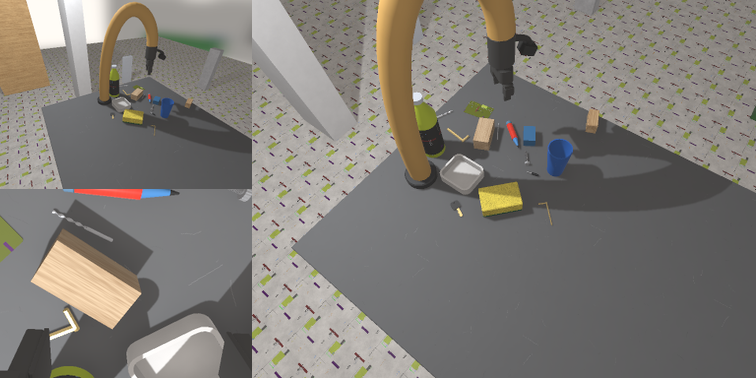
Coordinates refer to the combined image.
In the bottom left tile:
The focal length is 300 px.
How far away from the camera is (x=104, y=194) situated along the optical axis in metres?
0.252

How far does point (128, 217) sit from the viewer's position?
27.8 centimetres

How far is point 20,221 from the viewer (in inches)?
10.68

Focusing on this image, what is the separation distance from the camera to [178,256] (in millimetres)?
299

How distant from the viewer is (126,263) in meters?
0.298

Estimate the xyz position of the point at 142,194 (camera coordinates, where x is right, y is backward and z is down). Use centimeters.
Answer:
(1.4, -25.4, -7.7)

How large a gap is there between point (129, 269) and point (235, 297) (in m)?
0.116

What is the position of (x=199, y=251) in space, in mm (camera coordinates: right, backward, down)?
(72, -298, -32)

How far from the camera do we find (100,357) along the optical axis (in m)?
0.344

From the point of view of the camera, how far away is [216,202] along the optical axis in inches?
10.98

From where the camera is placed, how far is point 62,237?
257 mm

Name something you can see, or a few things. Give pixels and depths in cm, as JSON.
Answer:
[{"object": "hex key", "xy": [67, 329], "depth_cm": 31.9}, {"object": "bolt", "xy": [239, 191], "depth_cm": 26.6}, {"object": "block", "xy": [87, 279], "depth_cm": 25.8}]
